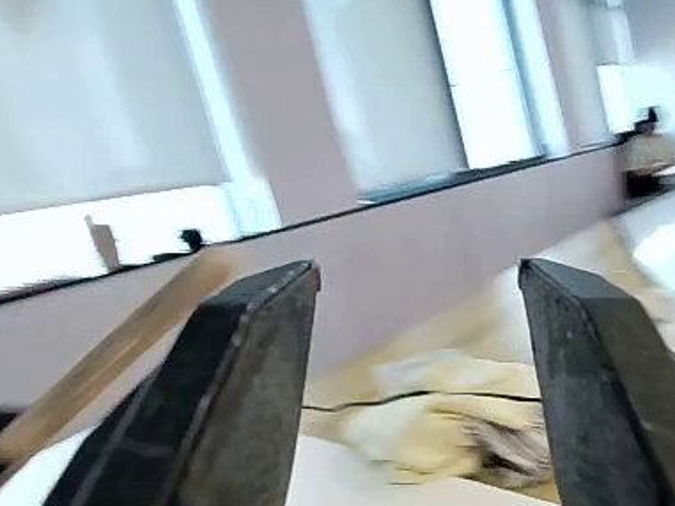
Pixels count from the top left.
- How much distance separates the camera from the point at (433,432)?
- Approx. 53 cm.
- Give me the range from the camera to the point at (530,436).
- Approx. 53 cm.
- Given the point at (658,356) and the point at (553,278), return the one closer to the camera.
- The point at (658,356).
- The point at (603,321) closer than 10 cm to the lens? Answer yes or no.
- Yes.
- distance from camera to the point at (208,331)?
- Approx. 7 cm.
